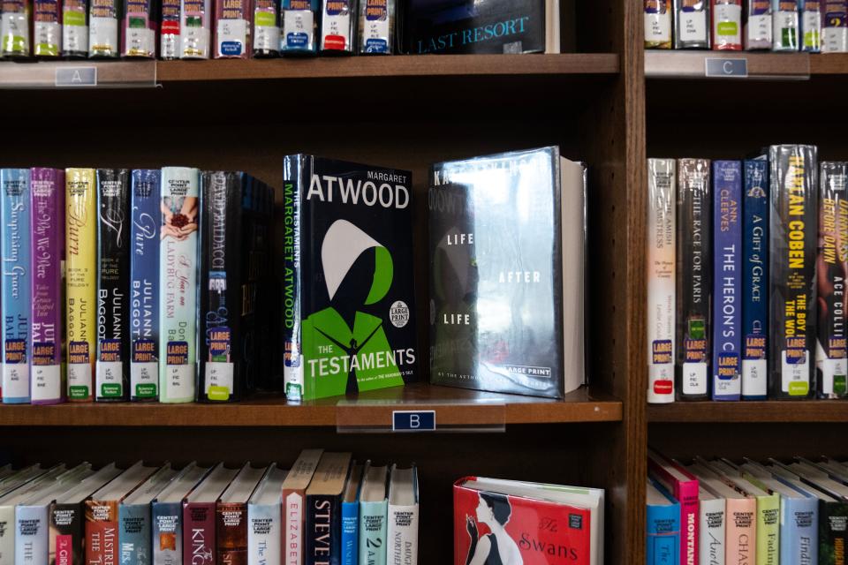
Estimate the camera's range to the book near (791, 270). (Unit: cm) Just the number.
74.6
Camera-wise, pixel (178, 141) or pixel (94, 249), which is closer?
pixel (94, 249)
Depth estimate for pixel (387, 9), please. (Unit: cm) Just the number.
76.0
If I'm looking through this camera, how far away is pixel (466, 332)? (Unit: cm) Just the number.
79.9
What's the straight distance from the book near (791, 270) over to pixel (387, 9)? (Unit: cm) Just the number.
45.3
Find the distance between pixel (178, 141) and pixel (466, 332). (Unit: cm) Just the number.
41.7
